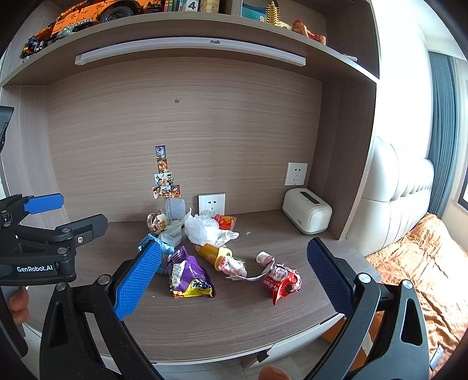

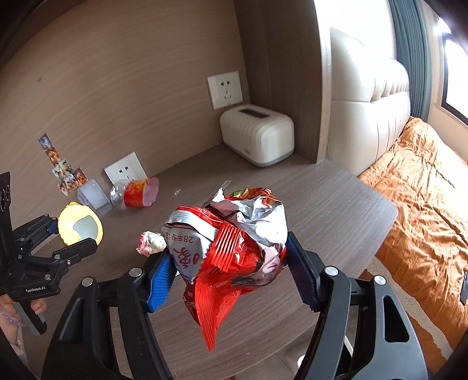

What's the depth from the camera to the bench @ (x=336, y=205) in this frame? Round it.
Approximately 27 centimeters.

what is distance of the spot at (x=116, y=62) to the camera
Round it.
Somewhere near 23 centimeters.

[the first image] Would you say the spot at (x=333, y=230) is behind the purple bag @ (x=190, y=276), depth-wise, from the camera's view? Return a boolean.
true

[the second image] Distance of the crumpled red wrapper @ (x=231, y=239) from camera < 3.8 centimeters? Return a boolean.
false

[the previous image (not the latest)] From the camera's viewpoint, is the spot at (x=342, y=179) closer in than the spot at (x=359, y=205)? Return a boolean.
true

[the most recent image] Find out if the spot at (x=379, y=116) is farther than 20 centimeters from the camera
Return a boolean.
true

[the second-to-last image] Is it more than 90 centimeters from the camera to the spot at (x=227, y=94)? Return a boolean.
false

